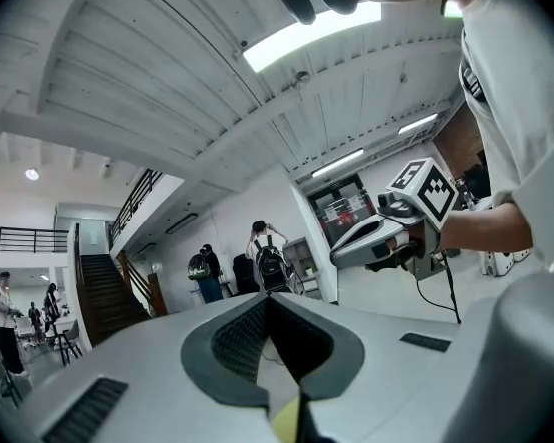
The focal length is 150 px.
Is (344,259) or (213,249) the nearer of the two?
(344,259)

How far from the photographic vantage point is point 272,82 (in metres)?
1.295

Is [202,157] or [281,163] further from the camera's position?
[281,163]

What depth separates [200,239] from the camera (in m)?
3.503

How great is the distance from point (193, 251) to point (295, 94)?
394.5 centimetres

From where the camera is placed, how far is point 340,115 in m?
2.186

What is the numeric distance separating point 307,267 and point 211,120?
2.526 m

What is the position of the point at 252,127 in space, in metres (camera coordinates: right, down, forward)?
(-0.299, -1.157, 1.641)

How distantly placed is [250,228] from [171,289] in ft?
11.558

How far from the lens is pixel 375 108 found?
2187 millimetres

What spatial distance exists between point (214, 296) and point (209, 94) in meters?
2.804

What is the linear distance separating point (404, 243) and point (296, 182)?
4061 mm

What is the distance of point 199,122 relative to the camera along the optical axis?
144.0 cm

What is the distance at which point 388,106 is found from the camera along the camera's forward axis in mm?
2179

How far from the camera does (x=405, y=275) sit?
7.221ft

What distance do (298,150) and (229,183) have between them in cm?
154.7

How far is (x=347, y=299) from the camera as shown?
243.2 centimetres

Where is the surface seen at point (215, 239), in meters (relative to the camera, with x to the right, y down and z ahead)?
(-1.434, 0.435, 3.320)

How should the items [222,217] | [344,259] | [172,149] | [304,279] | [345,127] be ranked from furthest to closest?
[222,217] → [345,127] → [304,279] → [172,149] → [344,259]

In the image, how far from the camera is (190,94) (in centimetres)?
107.5

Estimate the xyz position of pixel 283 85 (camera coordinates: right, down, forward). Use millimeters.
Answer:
(95, -1573, 1375)

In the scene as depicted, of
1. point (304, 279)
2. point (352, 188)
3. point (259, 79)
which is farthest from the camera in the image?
point (352, 188)

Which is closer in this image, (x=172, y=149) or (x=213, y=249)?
(x=172, y=149)
